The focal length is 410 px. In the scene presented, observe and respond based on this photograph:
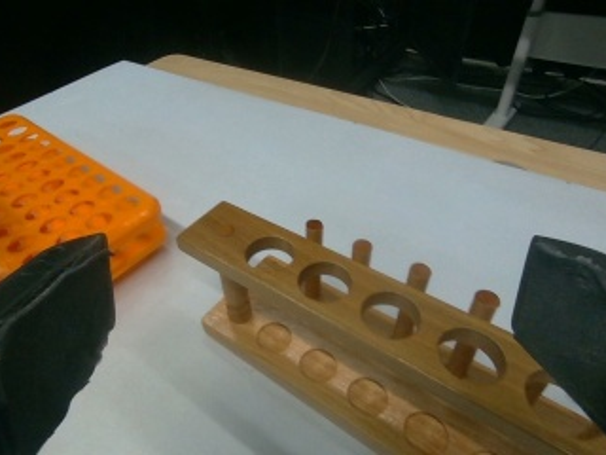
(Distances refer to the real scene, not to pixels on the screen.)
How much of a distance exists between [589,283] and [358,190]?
290 mm

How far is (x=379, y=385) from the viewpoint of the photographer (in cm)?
21.5

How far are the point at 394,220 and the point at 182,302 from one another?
17.3 centimetres

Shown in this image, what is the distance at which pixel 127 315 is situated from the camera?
267 millimetres

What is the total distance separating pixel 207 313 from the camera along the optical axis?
24.9 centimetres

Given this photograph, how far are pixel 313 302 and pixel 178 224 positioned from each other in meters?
0.199

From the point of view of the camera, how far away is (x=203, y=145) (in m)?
0.422

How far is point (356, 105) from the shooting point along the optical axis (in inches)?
20.42

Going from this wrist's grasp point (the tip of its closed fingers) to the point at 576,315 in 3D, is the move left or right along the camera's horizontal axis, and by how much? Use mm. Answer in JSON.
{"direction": "right", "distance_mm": 48}

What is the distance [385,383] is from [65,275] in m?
0.185

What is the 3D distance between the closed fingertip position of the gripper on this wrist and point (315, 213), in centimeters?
22.7

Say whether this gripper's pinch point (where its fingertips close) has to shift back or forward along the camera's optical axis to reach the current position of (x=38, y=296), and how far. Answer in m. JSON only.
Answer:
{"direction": "back", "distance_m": 0.053}

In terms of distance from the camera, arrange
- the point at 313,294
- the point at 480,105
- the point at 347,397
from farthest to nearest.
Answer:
the point at 480,105 > the point at 347,397 > the point at 313,294

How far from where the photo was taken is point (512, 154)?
0.429 m

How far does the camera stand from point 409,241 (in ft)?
1.026

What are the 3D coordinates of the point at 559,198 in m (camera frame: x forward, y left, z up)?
(0.347, -0.205, 0.024)

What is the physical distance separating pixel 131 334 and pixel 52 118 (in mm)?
362

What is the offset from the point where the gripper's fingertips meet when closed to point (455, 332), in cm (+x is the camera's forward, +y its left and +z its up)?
(4.6, -5.7, -3.3)

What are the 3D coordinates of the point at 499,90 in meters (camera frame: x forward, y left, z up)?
(1.881, -0.860, 0.607)

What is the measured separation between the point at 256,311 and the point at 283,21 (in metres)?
1.492

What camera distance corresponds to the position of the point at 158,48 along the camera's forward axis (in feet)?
4.800

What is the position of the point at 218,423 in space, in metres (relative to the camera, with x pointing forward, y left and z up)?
(0.215, 0.045, -0.104)

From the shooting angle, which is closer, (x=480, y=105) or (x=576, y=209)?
(x=576, y=209)

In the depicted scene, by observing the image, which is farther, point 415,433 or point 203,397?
point 203,397

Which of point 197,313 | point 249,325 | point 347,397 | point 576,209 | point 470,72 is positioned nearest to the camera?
point 347,397

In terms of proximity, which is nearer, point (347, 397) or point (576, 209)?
point (347, 397)

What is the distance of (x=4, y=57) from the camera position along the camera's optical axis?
98.2 cm
